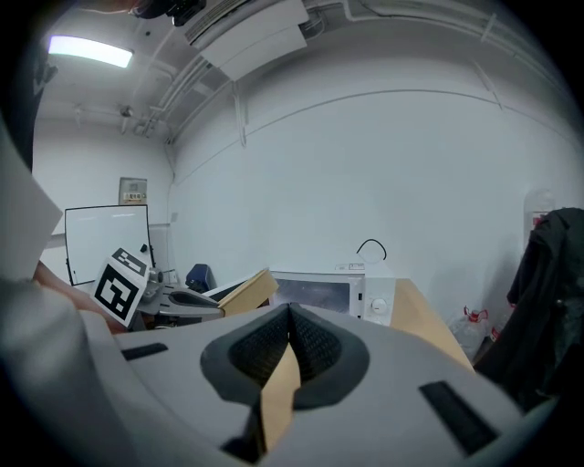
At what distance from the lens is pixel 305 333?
8.1 centimetres

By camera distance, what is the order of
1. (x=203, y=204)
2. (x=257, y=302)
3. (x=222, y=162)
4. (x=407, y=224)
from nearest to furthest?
(x=257, y=302) < (x=407, y=224) < (x=222, y=162) < (x=203, y=204)

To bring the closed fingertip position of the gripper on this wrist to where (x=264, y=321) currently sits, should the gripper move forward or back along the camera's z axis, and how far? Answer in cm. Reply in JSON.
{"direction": "back", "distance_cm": 2.7}

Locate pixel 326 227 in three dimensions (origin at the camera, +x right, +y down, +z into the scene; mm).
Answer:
(226, -40, 908)

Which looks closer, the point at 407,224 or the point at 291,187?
the point at 407,224

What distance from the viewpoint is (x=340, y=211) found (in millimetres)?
862

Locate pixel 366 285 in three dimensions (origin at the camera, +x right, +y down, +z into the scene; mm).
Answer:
(189, 135, 317)

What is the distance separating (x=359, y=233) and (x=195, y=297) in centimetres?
87.1

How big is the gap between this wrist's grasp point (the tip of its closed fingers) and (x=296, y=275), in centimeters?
33.6

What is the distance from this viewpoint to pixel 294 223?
3.263 ft

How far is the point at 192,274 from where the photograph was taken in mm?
1414

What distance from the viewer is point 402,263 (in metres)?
0.73

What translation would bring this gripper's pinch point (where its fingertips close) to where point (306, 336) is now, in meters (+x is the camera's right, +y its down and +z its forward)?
(0.016, 0.016, -0.027)

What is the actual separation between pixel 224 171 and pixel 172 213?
1342 mm

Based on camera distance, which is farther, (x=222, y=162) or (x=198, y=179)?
(x=198, y=179)

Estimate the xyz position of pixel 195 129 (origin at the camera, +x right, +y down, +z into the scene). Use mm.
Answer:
(-1372, -1471, 1441)

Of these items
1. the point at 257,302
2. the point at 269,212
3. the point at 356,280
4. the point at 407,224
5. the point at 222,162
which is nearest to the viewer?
the point at 257,302

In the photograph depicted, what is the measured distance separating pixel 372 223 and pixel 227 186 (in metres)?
1.27

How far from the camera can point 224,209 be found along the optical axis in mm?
1260

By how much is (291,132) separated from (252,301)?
1.16m

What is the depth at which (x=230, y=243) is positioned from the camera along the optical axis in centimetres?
126.6

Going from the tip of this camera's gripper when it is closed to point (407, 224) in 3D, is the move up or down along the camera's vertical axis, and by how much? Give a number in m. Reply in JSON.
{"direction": "up", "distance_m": 0.107}

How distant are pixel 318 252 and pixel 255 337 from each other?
90.2 centimetres

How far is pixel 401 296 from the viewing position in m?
0.55

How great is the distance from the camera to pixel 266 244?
110.2 cm

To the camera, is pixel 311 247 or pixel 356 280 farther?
pixel 311 247

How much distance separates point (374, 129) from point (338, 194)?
0.52 metres
